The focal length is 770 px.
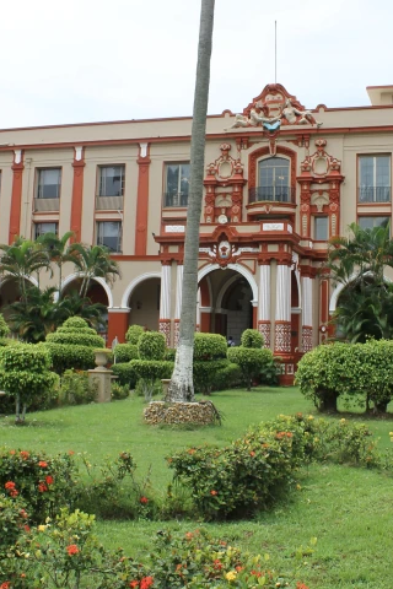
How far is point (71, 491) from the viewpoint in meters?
6.30

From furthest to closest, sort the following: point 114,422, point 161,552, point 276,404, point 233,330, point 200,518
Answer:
point 233,330 > point 276,404 > point 114,422 > point 200,518 > point 161,552

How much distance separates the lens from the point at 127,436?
10961mm

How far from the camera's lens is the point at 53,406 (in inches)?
608

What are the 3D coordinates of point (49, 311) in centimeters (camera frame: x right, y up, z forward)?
(-520, -58, 2771)

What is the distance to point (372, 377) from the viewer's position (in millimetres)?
12816

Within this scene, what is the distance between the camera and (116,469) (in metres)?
7.05

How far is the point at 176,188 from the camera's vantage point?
3359 cm

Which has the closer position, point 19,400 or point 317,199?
point 19,400

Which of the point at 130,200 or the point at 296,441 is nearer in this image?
the point at 296,441

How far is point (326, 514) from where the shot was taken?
21.2ft

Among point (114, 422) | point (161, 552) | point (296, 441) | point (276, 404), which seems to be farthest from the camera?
point (276, 404)

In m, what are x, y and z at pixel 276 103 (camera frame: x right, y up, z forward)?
(3.40, 8.08, 32.32)

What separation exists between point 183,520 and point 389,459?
9.76 ft

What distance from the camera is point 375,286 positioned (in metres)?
21.6

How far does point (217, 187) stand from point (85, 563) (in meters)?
29.2

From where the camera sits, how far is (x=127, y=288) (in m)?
33.4

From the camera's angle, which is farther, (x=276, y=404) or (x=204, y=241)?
(x=204, y=241)

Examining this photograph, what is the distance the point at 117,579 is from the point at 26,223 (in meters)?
32.8

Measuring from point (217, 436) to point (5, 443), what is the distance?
3158mm

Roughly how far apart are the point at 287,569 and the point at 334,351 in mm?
8376

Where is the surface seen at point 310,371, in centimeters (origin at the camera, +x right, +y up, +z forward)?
(196, -132, 1331)

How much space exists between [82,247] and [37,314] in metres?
4.61
